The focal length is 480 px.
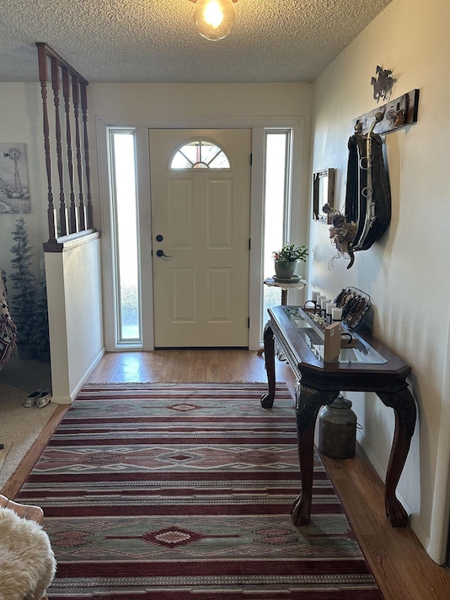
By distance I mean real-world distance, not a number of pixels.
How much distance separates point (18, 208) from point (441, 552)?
3.76 m

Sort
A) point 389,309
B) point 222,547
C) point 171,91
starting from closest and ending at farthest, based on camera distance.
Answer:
point 222,547 → point 389,309 → point 171,91

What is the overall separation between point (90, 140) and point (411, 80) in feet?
8.93

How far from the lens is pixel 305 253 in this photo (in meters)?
3.90

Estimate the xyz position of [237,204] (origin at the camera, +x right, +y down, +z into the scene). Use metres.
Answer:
(0.10, -0.83, 4.15)

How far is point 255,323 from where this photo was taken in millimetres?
4352

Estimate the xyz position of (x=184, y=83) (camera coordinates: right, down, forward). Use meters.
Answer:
(-0.33, -1.79, 3.89)

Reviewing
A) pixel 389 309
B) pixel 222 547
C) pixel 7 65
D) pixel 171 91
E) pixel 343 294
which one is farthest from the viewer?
pixel 171 91

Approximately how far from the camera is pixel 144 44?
2867 mm

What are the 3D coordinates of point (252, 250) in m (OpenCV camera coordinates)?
(0.24, -0.44, 4.23)

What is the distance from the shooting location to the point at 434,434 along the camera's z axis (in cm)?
187

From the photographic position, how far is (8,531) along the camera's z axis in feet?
4.27

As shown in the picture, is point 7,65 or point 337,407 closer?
point 337,407

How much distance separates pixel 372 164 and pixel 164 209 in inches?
87.0

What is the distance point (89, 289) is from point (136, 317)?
730 mm

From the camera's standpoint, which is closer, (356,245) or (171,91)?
(356,245)

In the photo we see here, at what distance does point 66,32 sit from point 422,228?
2.19 meters

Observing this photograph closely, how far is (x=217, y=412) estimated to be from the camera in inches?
122

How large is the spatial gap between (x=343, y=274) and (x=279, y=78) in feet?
5.90

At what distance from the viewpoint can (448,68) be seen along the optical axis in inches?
68.5

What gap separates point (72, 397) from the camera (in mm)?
3268

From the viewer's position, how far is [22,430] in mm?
2843
